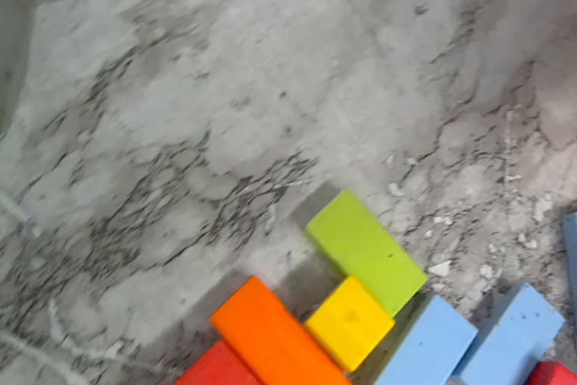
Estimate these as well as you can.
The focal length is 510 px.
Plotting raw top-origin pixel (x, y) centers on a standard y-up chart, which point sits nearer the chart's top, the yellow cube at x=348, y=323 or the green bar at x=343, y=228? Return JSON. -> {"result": "the yellow cube"}
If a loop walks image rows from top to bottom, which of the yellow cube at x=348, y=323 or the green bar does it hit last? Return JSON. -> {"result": "the yellow cube"}
